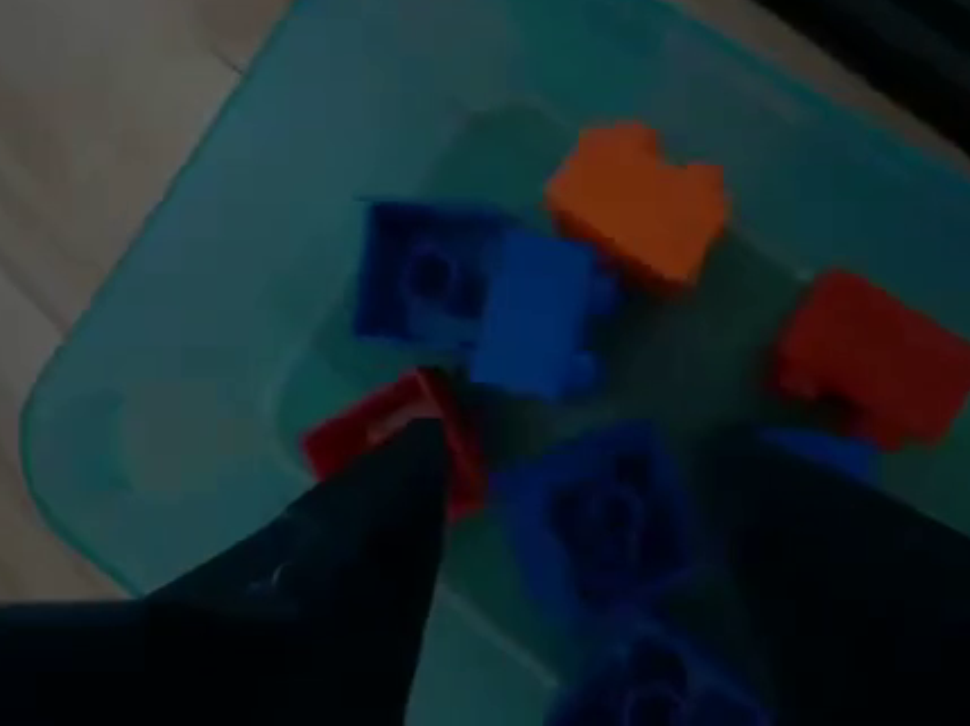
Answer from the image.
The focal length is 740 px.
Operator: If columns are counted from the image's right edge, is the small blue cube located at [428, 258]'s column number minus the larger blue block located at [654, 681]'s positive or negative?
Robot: positive
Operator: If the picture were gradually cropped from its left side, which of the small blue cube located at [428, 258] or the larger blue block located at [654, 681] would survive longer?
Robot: the larger blue block
